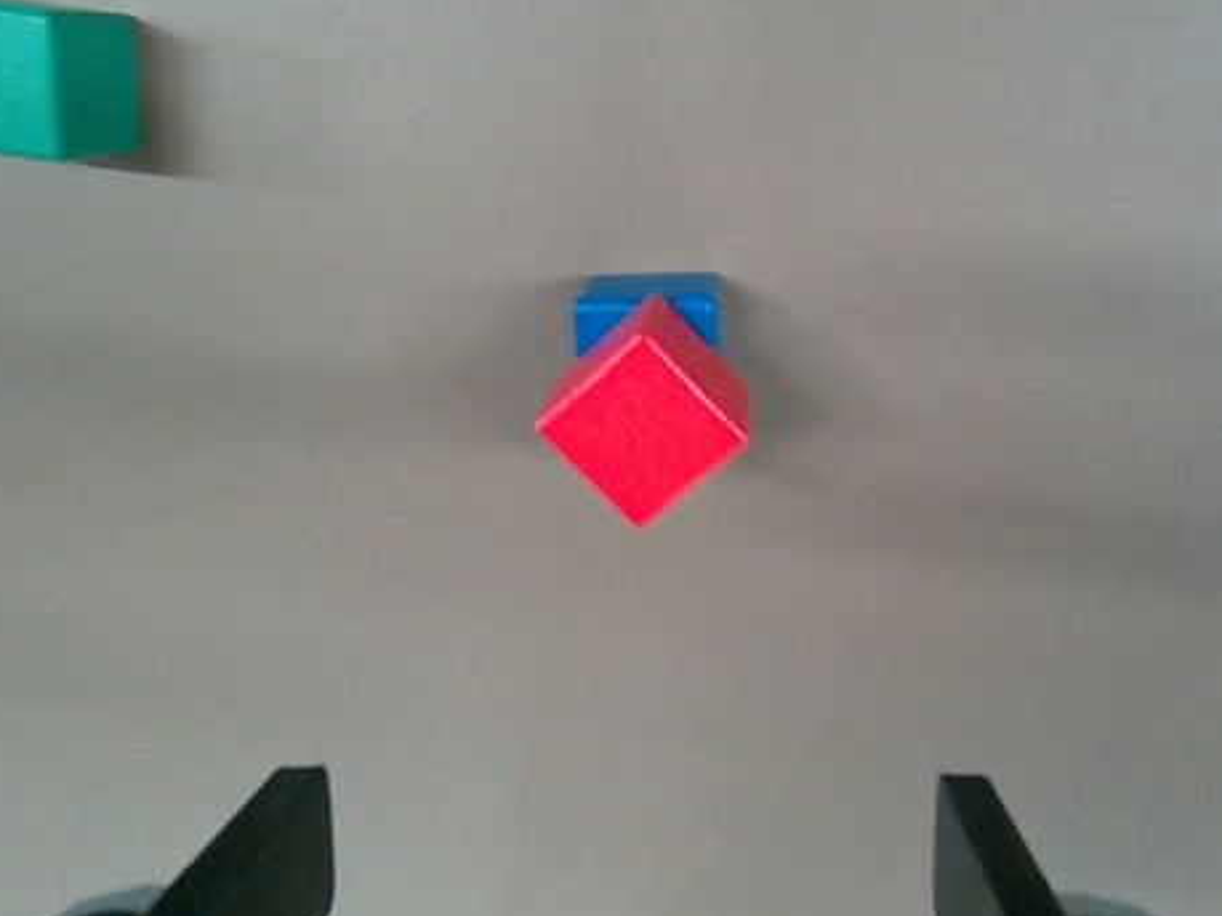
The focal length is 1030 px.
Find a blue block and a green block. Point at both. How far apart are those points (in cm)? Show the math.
Blue block: pixel (608, 299), depth ≈ 36.9 cm
Green block: pixel (33, 81), depth ≈ 33.9 cm
Offset in the image plane ≈ 20.1 cm
Depth offset = 36.9 - 33.9 = 3.0 cm
Total distance = √(offset in the image plane² + depth offset²) = √(20.1² + 3.0²) = 20.3 cm
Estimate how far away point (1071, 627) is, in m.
0.45
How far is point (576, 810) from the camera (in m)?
0.49
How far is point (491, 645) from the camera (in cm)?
46.2
